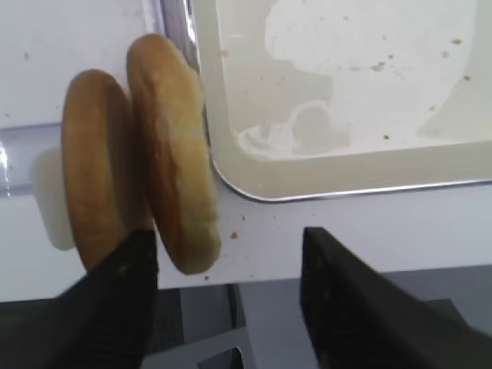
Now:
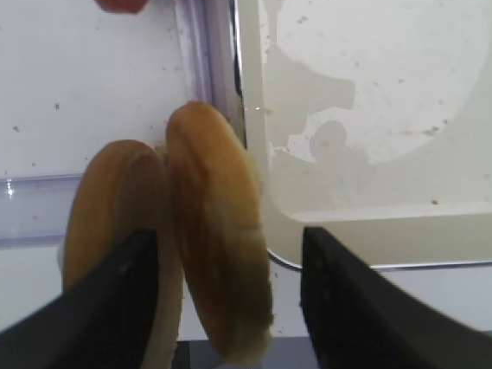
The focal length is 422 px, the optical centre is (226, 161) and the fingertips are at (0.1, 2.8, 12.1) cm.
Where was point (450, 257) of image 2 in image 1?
[404, 183]
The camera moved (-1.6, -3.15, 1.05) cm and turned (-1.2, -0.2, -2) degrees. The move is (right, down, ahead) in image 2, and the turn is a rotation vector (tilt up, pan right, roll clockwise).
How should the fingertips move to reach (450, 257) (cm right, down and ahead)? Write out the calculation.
In image 1: (404, 183)
Lens distortion: small
Corrected for the turn = (404, 183) rotated by (1.2, 0.2, 2) degrees = (405, 180)
Parallax in y = 180 − 257 = -77 px
Pixels from centre = 180 − 161 = 19 px
Depth = (focal length × move down − pixels from centre × move ahead) ÷ parallax = (422 × (-3.15) − 19 × 1.05) ÷ (-77) = (-1329.3 − 19.95) ÷ (-77) = -1349.25 ÷ (-77) = 17.5 cm
Right of the camera = (x − centre x) × depth ÷ focal length = (450 − 226) × 17.5 ÷ 422 = 9.3 cm
Down from the camera = (y − centre y) × depth ÷ focal length = (257 − 161) × 17.5 ÷ 422 = 4.0 cm
Offset = (right, down, depth) − fingertips = (9.3, 4.0, 17.5) − (0.1, 2.8, 12.1) = (9.2, 1.2, 5.4) cm
If I closed now, would that point be between the fingertips? no
